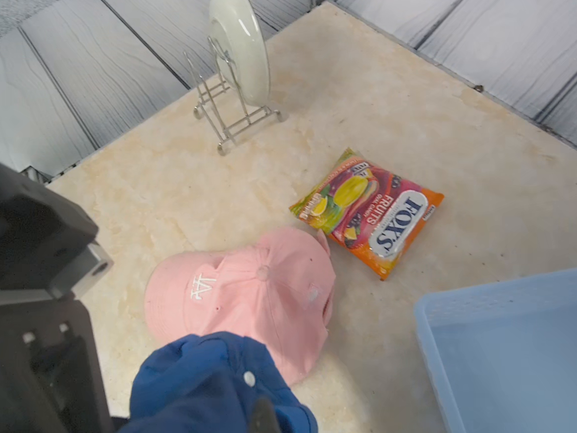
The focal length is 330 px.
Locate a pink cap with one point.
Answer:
(239, 291)

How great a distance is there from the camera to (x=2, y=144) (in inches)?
22.07

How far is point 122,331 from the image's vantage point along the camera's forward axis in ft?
1.471

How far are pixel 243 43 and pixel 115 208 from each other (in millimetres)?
333

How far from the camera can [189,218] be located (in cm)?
51.6

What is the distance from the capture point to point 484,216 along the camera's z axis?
45.0 cm

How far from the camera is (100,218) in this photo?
0.540m

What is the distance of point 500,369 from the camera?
368mm

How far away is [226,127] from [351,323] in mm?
371

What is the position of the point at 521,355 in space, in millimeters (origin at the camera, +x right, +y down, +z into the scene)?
(232, 131, 372)

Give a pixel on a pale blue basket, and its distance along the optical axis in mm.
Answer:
(574, 362), 363 mm

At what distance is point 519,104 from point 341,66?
26.9cm

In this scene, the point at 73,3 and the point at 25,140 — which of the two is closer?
the point at 73,3

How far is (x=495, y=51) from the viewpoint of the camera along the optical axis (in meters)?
0.514

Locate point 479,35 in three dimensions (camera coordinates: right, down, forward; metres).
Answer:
(0.267, -0.241, 0.518)

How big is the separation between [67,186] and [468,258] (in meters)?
0.661

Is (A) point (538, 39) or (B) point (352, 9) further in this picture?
(B) point (352, 9)

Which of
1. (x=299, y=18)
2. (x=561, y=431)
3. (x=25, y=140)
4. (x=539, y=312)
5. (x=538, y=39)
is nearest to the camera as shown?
(x=561, y=431)

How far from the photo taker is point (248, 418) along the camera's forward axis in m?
0.084
